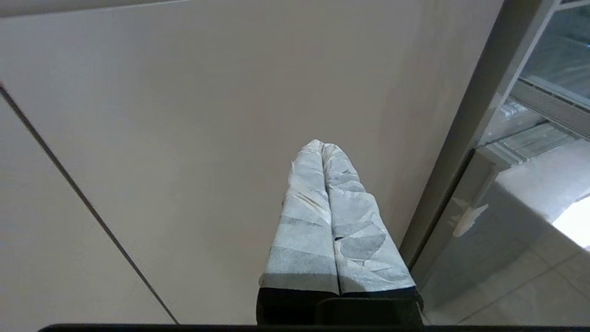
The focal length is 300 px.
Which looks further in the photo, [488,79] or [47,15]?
[488,79]

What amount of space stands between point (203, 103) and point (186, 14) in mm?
75

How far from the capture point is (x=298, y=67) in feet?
0.98

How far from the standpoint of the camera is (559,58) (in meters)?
0.45

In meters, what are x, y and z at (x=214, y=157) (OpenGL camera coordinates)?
(-0.088, 0.011, -0.316)

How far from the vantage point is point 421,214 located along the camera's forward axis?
2.102 ft

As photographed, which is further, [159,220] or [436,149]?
[436,149]

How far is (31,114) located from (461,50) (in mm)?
455

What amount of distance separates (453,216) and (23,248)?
2.081 ft

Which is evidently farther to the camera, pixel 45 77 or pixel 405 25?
pixel 405 25

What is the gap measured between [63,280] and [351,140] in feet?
1.23

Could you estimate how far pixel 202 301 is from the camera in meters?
0.49

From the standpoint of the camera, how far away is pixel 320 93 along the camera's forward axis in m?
0.33

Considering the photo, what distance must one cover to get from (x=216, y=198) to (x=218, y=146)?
0.07m

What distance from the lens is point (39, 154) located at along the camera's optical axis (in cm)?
23.0

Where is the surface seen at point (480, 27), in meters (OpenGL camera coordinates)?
(0.231, 0.177, -0.377)

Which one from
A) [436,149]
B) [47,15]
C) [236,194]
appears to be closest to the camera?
[47,15]

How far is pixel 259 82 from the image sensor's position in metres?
0.29

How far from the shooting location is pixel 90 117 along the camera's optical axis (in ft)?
0.77

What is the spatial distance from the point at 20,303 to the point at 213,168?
0.25 meters

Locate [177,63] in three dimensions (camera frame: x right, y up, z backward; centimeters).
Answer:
(-9.7, 8.4, -24.1)

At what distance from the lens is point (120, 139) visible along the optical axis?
0.26m

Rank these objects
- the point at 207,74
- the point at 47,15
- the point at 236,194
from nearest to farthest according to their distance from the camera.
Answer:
1. the point at 47,15
2. the point at 207,74
3. the point at 236,194
